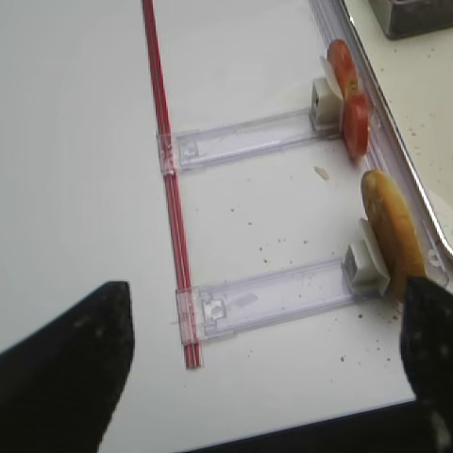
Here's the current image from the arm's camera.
Operator: sideways offset the tomato slice at (340, 58) vs gripper
[inches]
Robot: 2.3 inches right
Operator: Depth of the tomato slice at (340, 58) from the viewer? [inches]
Robot: roughly 13.8 inches
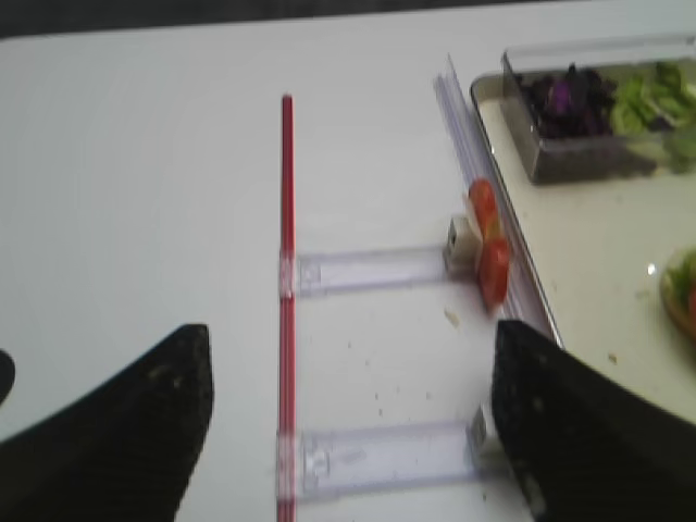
Operator: sideways offset the tomato slice at (494, 266) vs gripper
[inches]
Robot: 3.9 inches right
Operator: Depth of the tomato slice at (494, 266) from the viewer? [inches]
Robot: roughly 14.2 inches
